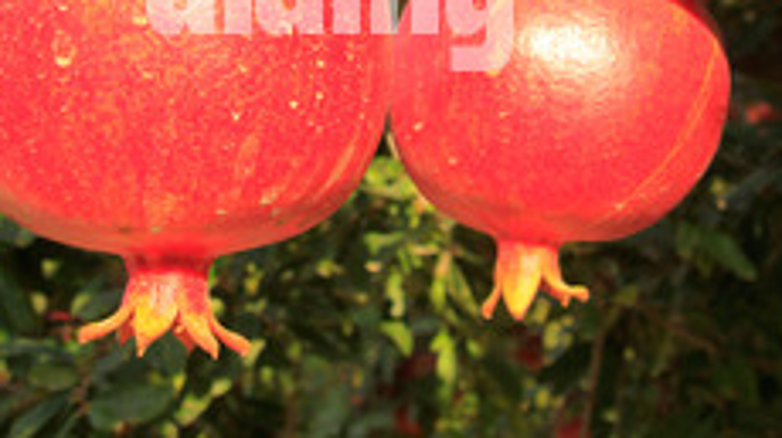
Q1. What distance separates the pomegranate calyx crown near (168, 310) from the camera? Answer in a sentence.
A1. That's 0.46 m.

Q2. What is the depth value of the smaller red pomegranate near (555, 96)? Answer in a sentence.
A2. I'd say 0.49 m.

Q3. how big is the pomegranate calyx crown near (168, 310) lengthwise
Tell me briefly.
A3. Somewhere around 0.03 m.

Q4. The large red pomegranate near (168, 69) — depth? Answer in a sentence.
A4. The camera is 0.43 m from the large red pomegranate near (168, 69).

